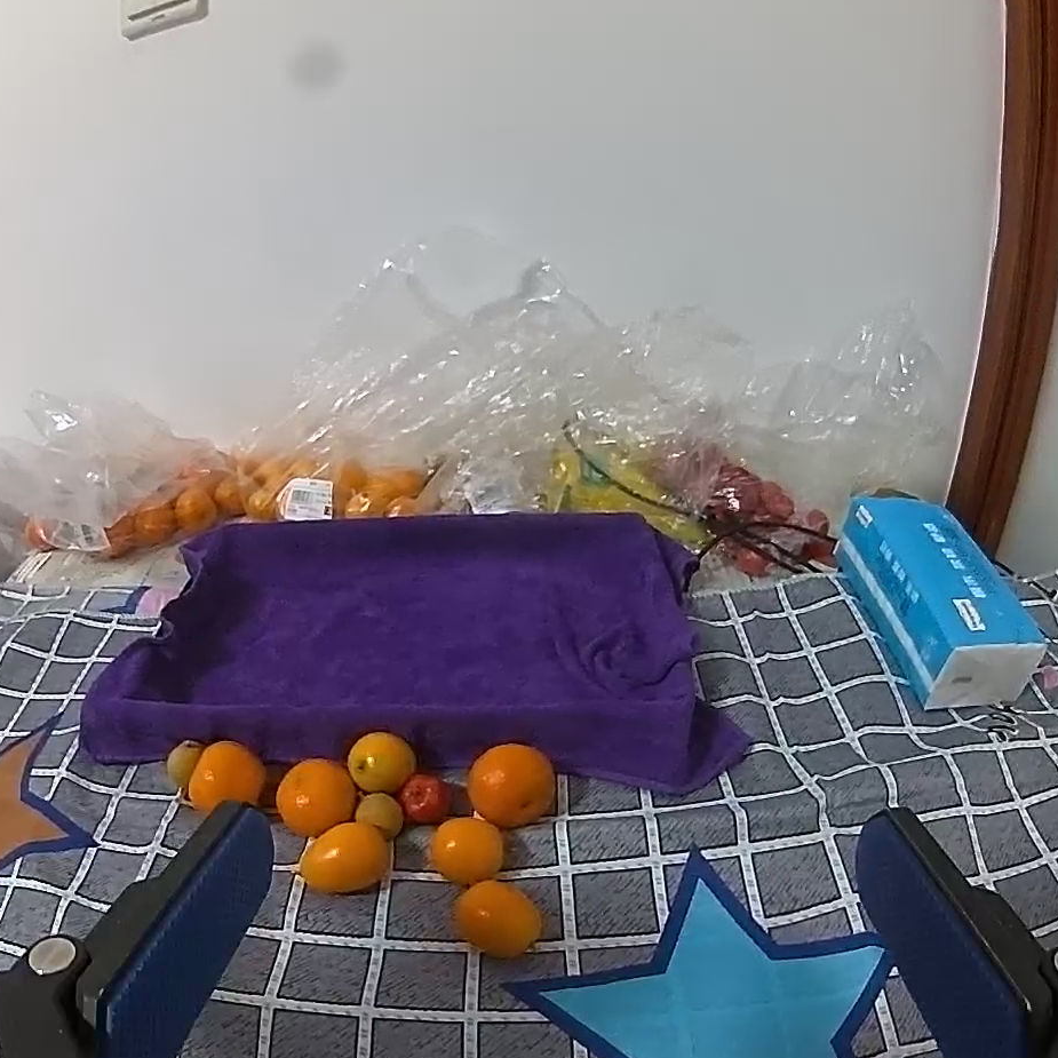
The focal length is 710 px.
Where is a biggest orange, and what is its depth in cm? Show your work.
Location: (509, 778)
Endpoints: (470, 798), (552, 771)
Apparent size = sqrt((552 - 470)^2 + (798 - 771)^2) = 86 px
True size: about 4.1 cm
Distance from the camera = focal length * true size / apparent size = 710 * 4.1 / 86 = 33.8 cm
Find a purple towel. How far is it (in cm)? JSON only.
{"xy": [535, 628], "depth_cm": 45.8}
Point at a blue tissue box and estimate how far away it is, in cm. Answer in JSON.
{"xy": [948, 618], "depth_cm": 37.4}
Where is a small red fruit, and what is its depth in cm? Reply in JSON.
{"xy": [421, 798], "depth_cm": 33.0}
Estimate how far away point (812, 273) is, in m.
0.557
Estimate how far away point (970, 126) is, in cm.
46.1
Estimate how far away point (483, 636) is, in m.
0.453
